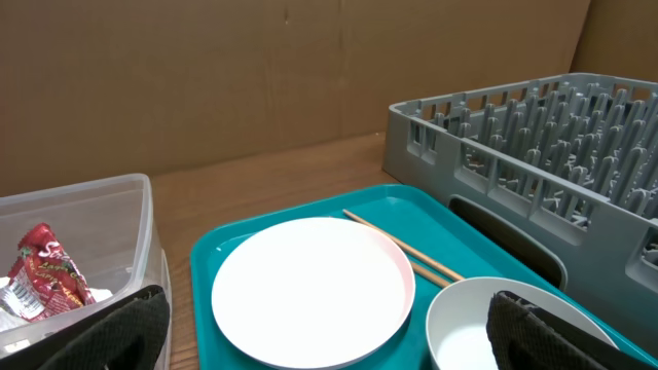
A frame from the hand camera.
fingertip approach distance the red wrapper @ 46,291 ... 11cm.
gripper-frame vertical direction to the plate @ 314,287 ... Down.
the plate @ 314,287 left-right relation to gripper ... Left.
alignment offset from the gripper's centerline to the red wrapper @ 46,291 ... 21cm left, 11cm down.
